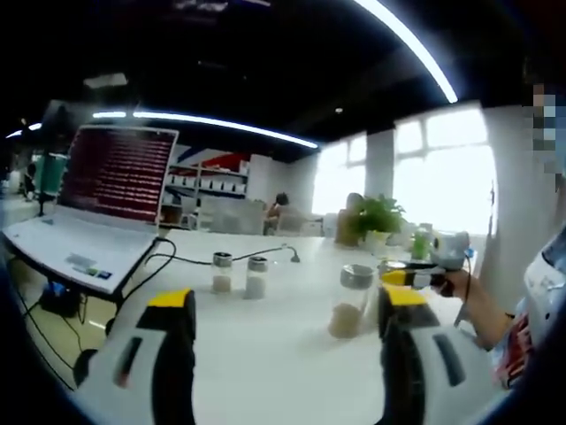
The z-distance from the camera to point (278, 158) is 578.5 cm.
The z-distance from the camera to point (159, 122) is 349.7 cm.
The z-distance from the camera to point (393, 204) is 105.8 cm.
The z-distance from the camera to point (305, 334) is 26.5 cm.
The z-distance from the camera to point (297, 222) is 294.6 cm.
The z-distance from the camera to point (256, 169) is 544.6 cm.
